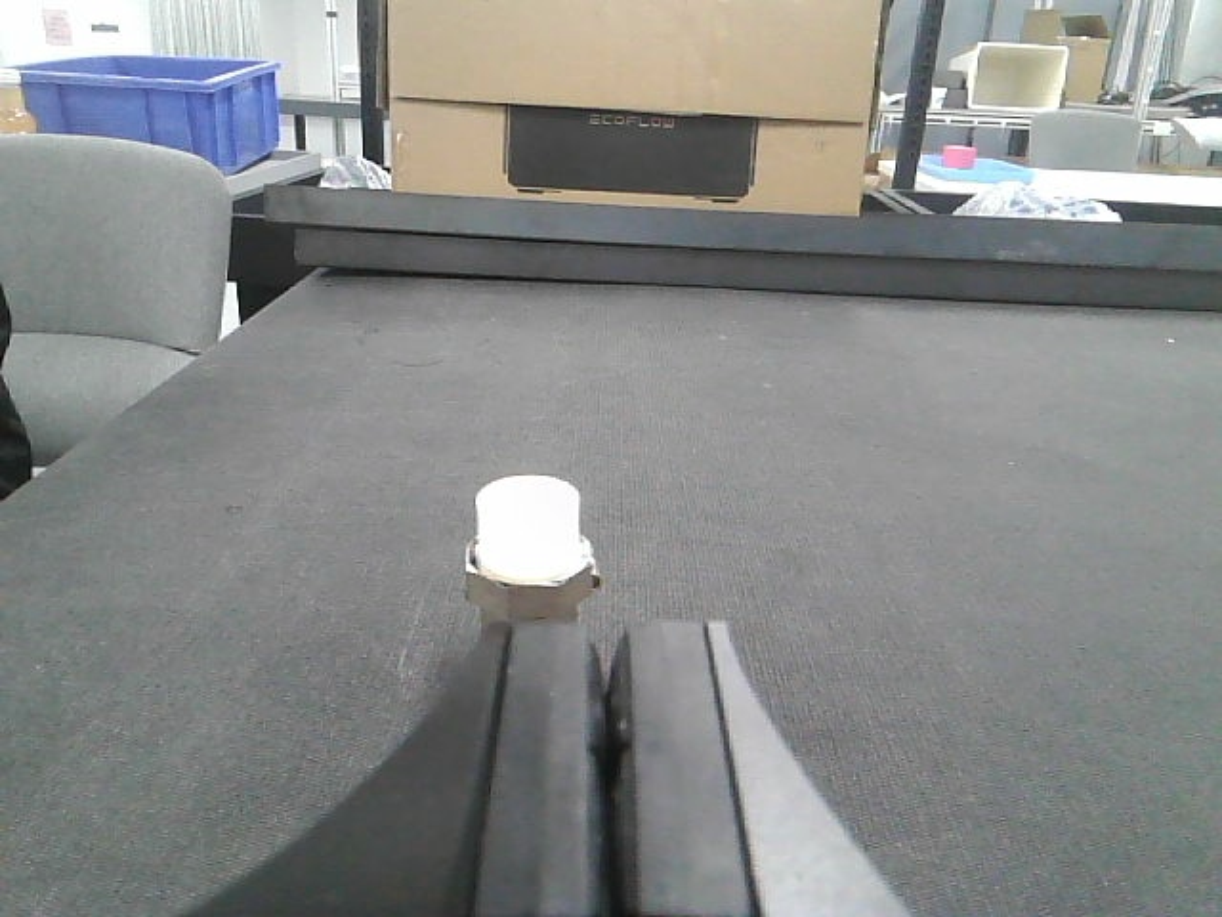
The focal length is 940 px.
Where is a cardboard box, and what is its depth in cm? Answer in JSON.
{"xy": [631, 98], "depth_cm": 90.4}
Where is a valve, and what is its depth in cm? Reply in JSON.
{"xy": [531, 551], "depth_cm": 28.6}
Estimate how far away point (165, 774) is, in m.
0.310
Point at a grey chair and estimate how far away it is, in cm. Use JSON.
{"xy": [105, 268], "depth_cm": 115.3}
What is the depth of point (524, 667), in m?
0.093
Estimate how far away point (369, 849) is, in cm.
7.0
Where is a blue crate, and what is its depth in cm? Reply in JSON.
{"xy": [155, 106], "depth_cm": 145.7}
